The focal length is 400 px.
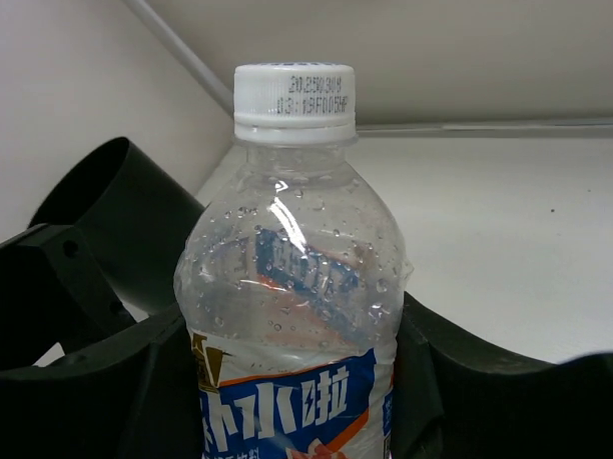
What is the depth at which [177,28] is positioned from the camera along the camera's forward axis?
84.7 centimetres

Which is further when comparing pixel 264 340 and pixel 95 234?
pixel 95 234

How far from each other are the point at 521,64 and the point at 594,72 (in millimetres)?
81

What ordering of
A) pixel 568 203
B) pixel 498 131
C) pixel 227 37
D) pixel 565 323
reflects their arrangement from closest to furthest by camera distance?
pixel 565 323, pixel 568 203, pixel 498 131, pixel 227 37

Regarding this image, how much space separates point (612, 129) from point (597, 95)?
0.156 feet

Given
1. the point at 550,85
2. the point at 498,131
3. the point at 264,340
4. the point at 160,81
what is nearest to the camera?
the point at 264,340

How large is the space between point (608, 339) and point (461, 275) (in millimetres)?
152

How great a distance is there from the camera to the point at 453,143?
1.946ft

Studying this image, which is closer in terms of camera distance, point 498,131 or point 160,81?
point 498,131

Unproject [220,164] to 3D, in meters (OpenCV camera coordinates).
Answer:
(-0.206, -0.157, 0.957)

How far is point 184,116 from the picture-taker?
35.81 inches

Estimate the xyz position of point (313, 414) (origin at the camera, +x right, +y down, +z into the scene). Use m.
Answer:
(0.001, 0.041, 0.087)

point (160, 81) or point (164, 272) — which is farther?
point (160, 81)

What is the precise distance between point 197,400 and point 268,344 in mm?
37

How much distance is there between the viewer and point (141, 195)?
21.90 inches

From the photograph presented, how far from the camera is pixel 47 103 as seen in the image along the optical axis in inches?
28.85

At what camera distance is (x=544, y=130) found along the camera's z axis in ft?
1.701

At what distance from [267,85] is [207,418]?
78 mm

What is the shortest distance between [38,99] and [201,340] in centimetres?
82.8

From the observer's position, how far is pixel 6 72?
68.9 cm

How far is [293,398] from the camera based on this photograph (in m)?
0.085

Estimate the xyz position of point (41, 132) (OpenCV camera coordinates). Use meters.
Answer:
(-0.490, -0.180, 0.732)

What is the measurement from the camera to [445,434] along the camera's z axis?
6.3 cm
